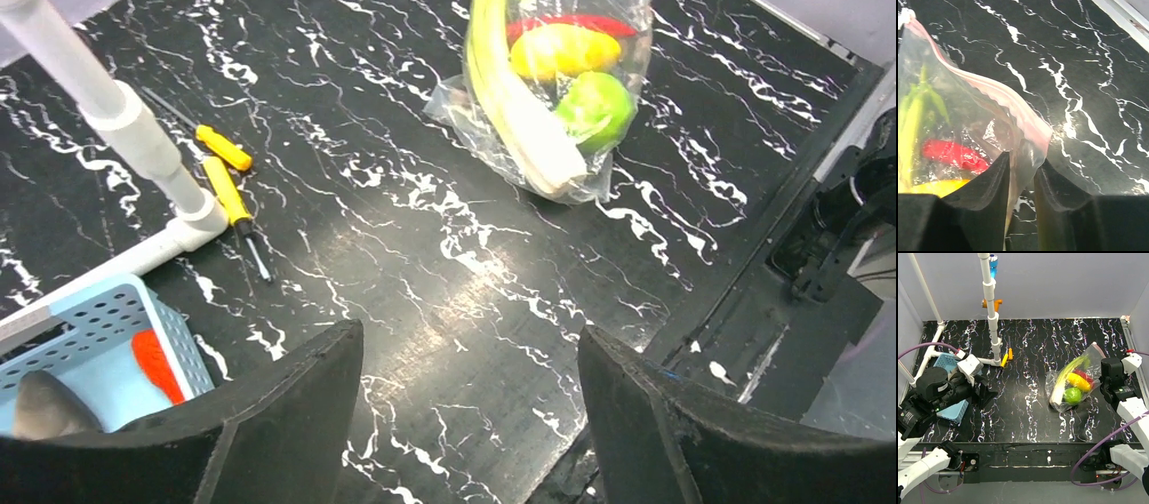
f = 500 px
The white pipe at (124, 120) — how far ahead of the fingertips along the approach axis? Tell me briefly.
Roughly 197 mm.
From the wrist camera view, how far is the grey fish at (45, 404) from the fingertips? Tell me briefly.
Approximately 409 mm.
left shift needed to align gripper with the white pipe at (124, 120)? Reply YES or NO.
YES
